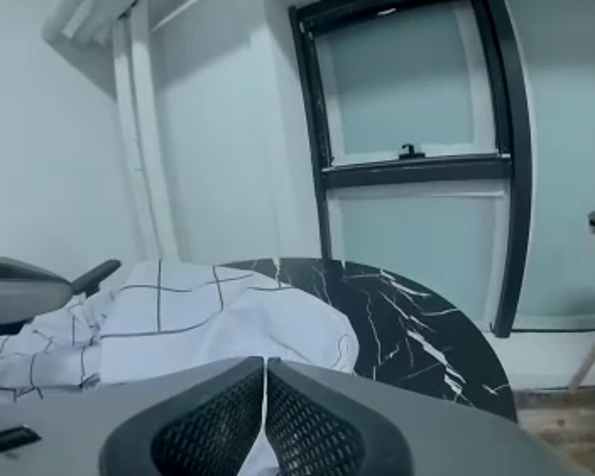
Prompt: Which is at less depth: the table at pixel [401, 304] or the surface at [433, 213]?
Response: Should be the table at pixel [401, 304].

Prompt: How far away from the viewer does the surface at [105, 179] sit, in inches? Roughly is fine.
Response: Looks like 47 in.

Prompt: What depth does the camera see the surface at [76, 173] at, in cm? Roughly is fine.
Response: Roughly 105 cm from the viewpoint.

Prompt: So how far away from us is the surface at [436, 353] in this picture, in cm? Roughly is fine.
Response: 30 cm from the camera.

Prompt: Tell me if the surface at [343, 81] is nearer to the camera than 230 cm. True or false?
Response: true

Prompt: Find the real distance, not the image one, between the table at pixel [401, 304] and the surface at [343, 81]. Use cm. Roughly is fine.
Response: That's roughly 109 cm.

